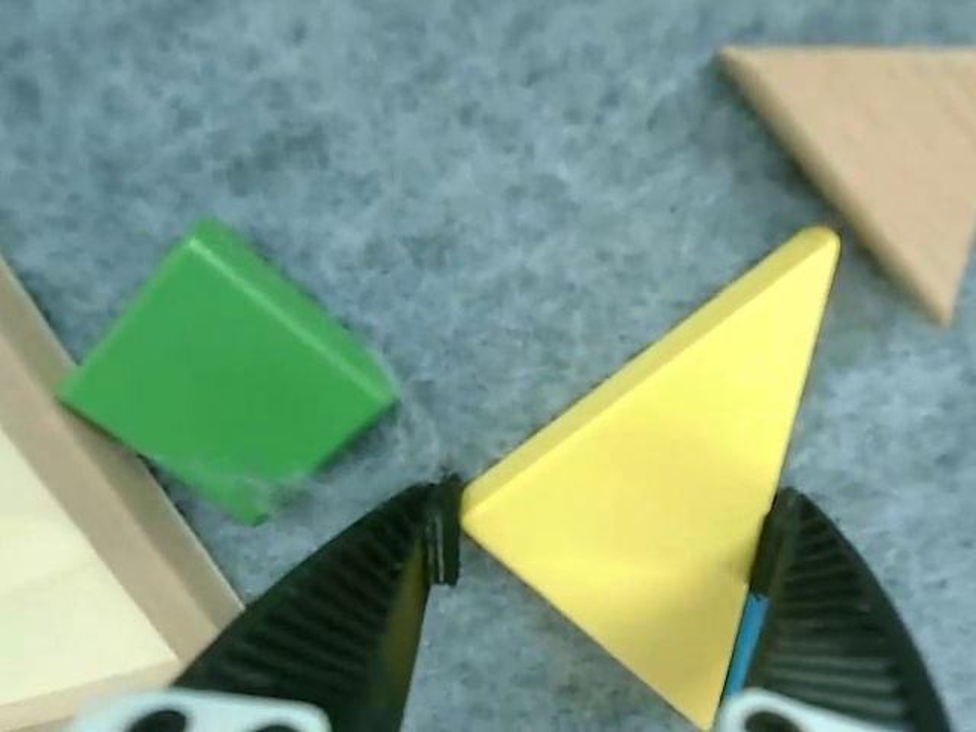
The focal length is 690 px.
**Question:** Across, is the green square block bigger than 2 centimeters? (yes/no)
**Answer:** yes

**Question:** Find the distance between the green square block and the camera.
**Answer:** about 9.6 centimeters

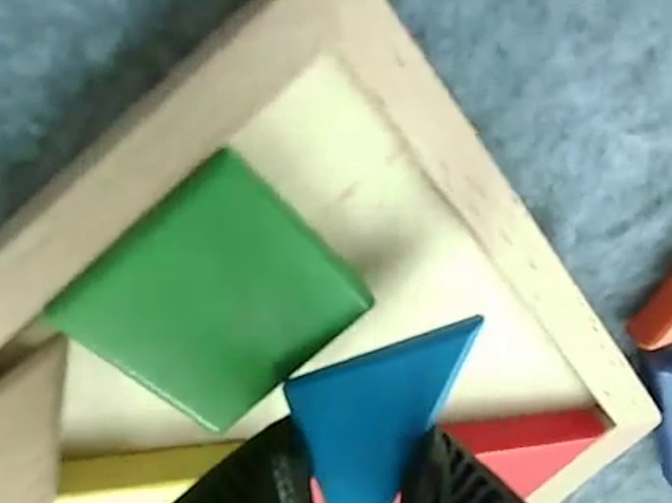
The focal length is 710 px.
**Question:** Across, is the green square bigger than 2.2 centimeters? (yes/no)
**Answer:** yes

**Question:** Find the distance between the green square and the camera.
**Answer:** about 10.1 centimeters

